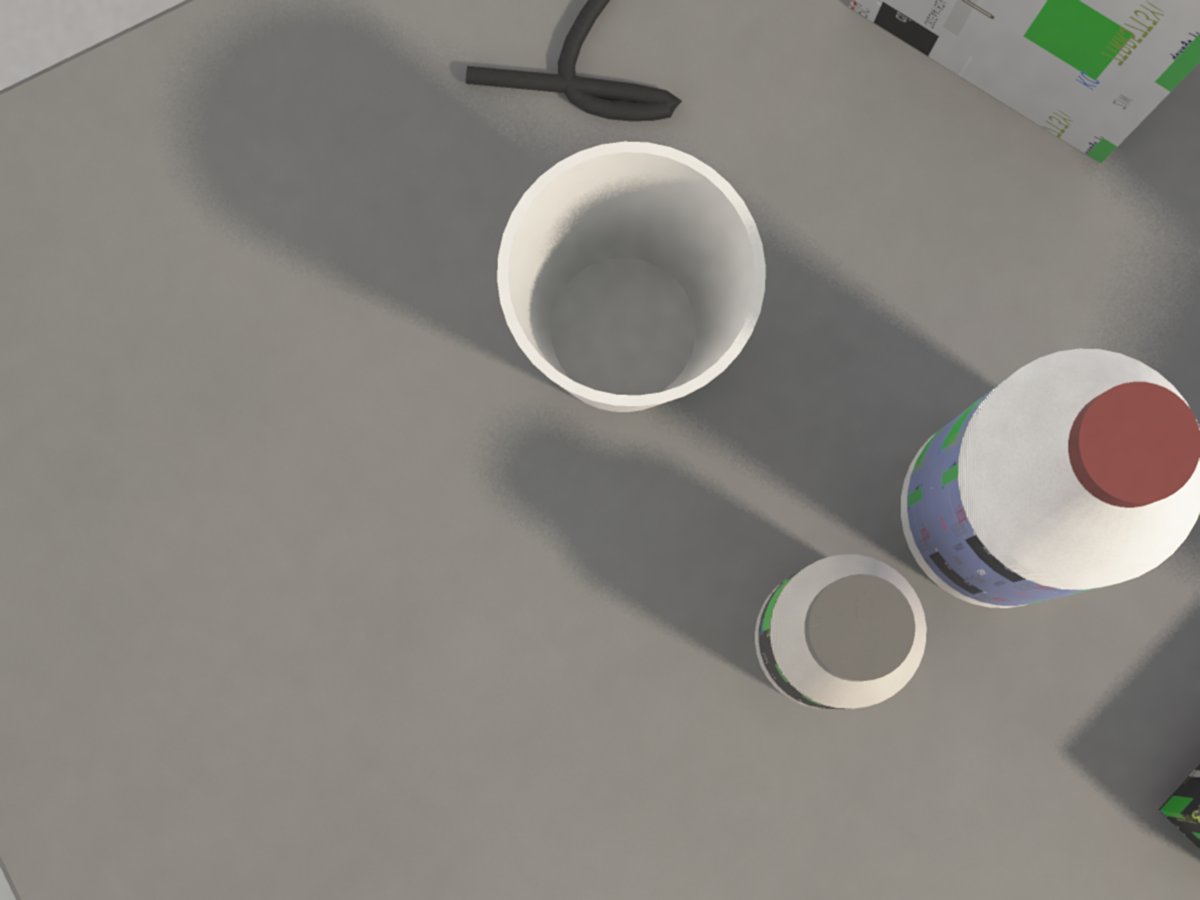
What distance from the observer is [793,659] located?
69.3cm

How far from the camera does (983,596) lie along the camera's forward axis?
0.737 meters

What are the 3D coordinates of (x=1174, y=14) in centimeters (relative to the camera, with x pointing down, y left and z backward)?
(-11.7, -15.5, -64.4)

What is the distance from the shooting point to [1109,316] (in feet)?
2.562

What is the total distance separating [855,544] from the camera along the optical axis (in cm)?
77.1

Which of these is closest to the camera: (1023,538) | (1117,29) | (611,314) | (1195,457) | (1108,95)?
(1195,457)

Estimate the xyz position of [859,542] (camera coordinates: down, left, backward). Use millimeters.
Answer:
(30, -84, -772)

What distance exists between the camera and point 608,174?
0.696 m

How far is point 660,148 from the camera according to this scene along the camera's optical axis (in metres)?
0.680

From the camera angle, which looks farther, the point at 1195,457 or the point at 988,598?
the point at 988,598

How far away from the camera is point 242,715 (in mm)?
763

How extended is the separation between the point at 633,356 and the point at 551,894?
174 mm

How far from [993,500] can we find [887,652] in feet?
0.204

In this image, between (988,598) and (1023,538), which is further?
(988,598)

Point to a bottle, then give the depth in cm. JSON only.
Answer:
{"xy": [1055, 482], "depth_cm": 61.0}

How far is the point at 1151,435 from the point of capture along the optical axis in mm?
584

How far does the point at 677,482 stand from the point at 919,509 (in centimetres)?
8.4

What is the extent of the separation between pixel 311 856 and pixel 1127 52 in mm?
351
